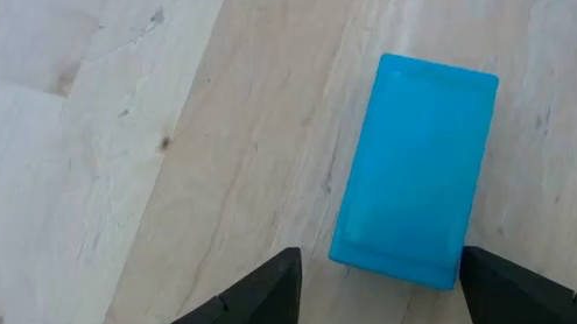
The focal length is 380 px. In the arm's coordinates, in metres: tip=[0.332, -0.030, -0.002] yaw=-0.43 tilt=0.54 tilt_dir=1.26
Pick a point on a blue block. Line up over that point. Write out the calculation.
Blue block: at (402, 223)
Where the gripper would land: (379, 259)
Error right in the image ≈ 0.007 m
Error up in the image ≈ 0.010 m
Image right, in the arm's axes = (cos(yaw), sin(yaw)) = (cos(-0.43), sin(-0.43)) = (0.909, -0.417)
Image up, in the arm's axes = (-sin(yaw), cos(yaw)) = (0.417, 0.909)
Move = error right * image right + error up * image up = 0.007 * (0.909, -0.417) + 0.010 * (0.417, 0.909) = (0.011, 0.006) m
Target = tip + move = (0.332, -0.030) + (0.011, 0.006) = (0.343, -0.024) m
Distance to move = sqrt(0.011^2 + 0.006^2) = 0.013 m
Already lined up (within 0.02 m)? 0.013 < 0.02, so yes
